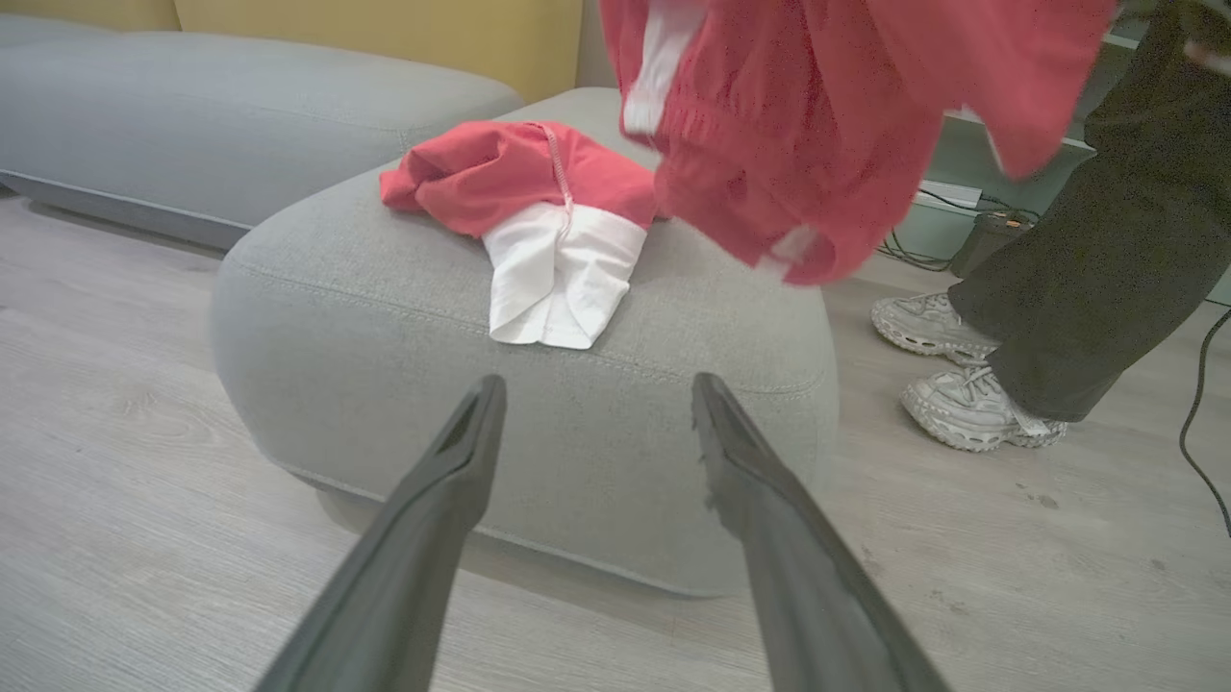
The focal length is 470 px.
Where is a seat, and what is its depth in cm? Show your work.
Location: (384, 318)
Endpoints: (221, 271), (833, 453)
Size in pixels = sqrt((833 - 221)**2 + (453 - 271)**2) = 638 px
Physical size ~ 55.6 cm
Depth = focal length * physical size / size in pixels = 470 * 55.6 / 638 = 41.0 cm
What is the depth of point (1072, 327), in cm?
72.1
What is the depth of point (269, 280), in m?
0.409
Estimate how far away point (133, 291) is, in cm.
88.4
